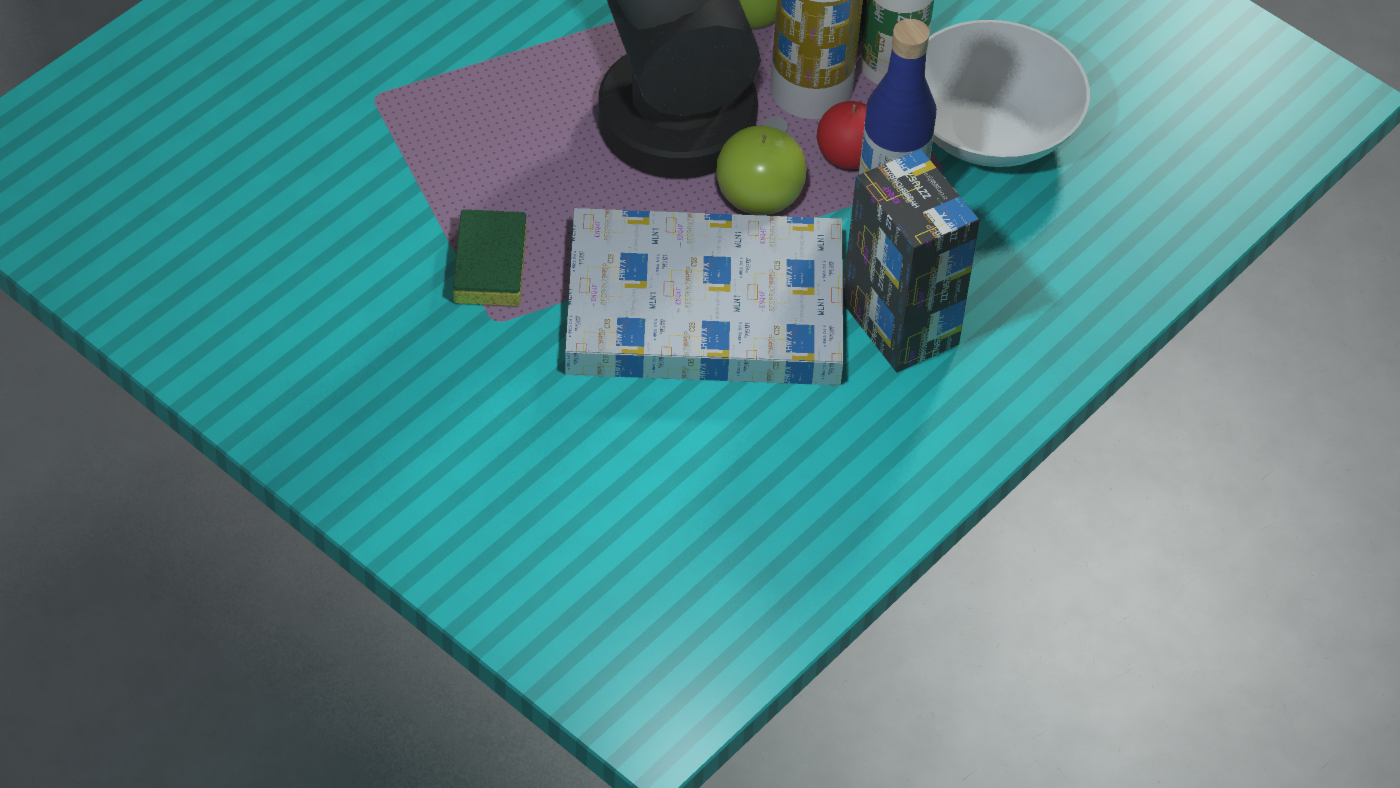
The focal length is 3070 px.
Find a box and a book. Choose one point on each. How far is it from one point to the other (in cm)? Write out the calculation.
Box: at (909, 259), depth ≈ 251.1 cm
Book: at (705, 297), depth ≈ 262.9 cm
Gap across the image ≈ 16.9 cm
Depth gap = 262.9 - 251.1 = 11.8 cm
Straight-line distance = √(gap across the image² + depth gap²) = √(16.9² + 11.8²) = 20.6 cm
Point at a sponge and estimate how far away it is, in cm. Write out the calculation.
Location: (490, 257)
Edge pixels: (456, 254), (523, 260)
Size in the image = √((523 - 456)² + (260 - 254)²) = 67 px
Physical size ≈ 5.8 cm
Depth = focal length · physical size / size in the image = 3070 · 5.8 / 67 = 265.8 cm
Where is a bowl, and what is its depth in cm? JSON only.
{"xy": [1003, 92], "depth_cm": 282.3}
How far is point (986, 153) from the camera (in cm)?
271.0
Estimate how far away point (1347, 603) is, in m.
3.552
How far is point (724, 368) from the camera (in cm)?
260.1
